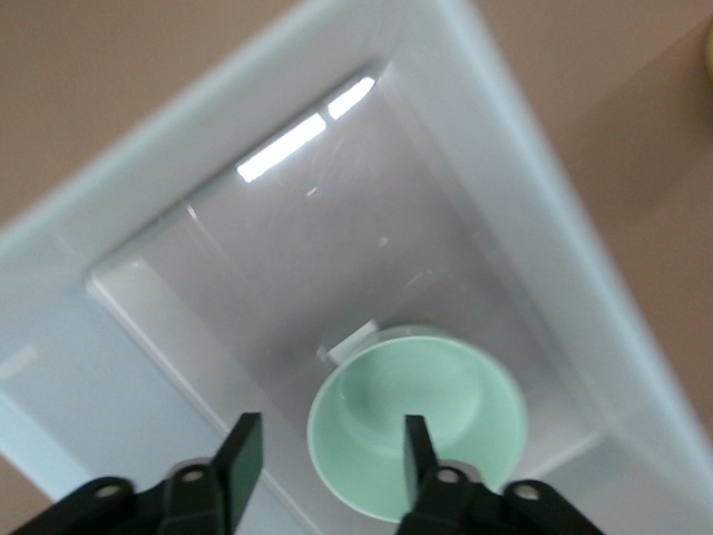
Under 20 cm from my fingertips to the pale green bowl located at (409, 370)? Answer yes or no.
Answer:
yes
